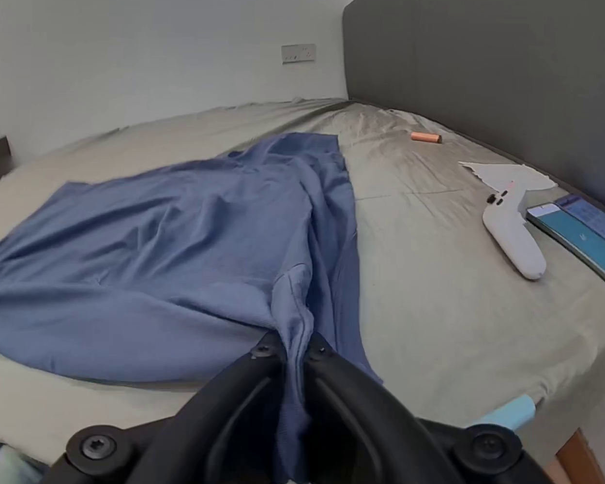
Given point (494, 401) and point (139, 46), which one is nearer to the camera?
point (494, 401)

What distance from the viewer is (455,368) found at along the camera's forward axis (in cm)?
14.9

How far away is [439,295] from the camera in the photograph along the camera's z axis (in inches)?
7.87

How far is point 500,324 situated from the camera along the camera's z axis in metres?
0.167

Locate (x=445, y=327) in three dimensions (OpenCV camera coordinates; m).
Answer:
(0.101, 0.063, 0.175)

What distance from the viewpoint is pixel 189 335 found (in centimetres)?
15.6

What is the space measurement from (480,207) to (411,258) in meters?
0.149

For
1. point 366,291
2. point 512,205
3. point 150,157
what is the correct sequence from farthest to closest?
point 150,157 → point 512,205 → point 366,291

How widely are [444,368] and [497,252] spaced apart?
14.9 cm

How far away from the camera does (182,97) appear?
47.52 inches

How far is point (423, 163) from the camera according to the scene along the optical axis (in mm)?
421

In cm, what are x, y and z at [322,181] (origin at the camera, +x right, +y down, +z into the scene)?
(2.5, -7.5, 33.3)

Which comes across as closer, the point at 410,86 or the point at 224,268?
the point at 224,268

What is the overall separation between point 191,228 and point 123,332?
132mm

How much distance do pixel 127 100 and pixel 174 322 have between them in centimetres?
152.7

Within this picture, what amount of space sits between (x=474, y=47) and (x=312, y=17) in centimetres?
104.0

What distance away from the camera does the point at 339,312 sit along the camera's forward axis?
186 millimetres

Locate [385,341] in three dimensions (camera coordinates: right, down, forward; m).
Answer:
(0.056, 0.068, 0.174)

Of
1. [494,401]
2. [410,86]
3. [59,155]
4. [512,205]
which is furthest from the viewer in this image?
[59,155]

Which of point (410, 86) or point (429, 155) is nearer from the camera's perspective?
point (429, 155)

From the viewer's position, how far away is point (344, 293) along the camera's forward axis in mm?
203

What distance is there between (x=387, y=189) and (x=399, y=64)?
655mm

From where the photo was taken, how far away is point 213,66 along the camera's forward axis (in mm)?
1149
